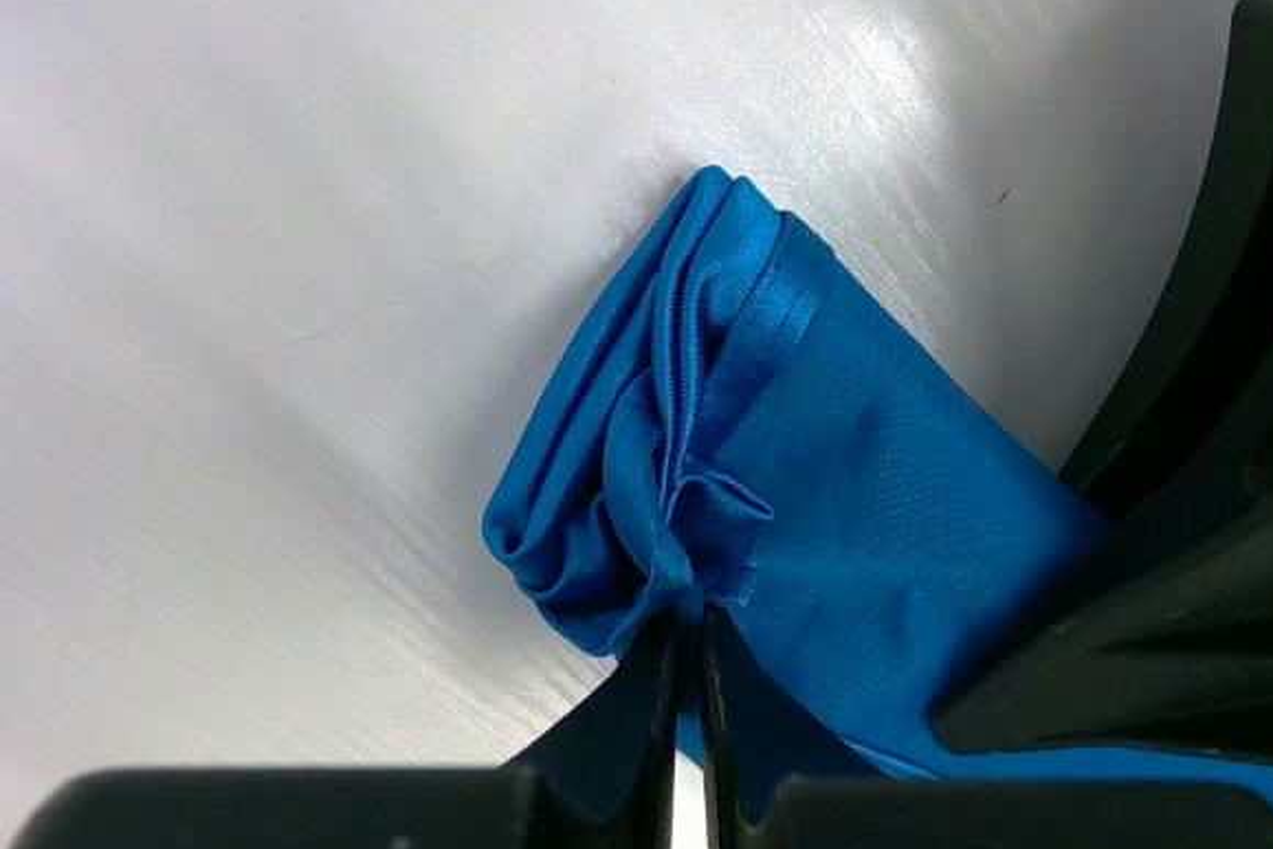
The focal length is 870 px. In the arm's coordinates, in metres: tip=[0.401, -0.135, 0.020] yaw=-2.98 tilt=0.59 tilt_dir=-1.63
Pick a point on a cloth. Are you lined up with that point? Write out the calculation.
Cloth: pixel (744, 443)
Spot straight below the gripper: (680, 611)
Gap right in the picture ≈ 0.009 m
Gap up in the picture ≈ 0.034 m
Picture right, in the arm's axes = (cos(yaw), sin(yaw)) = (cos(-2.98), sin(-2.98)) = (-0.987, -0.161)
Picture up, in the arm's axes = (-sin(yaw), cos(yaw)) = (0.161, -0.987)
Move = gap right × picture right + gap up × picture up = 0.009 × (-0.987, -0.161) + 0.034 × (0.161, -0.987) = (-0.003, -0.035) m
New position = tip + move = (0.401, -0.135) + (-0.003, -0.035) = (0.398, -0.170) m
Distance to move = √((-0.003)² + (-0.035)²) = 0.035 m
Lined up (within 0.02 m)? 0.035 ≥ 0.02, so no
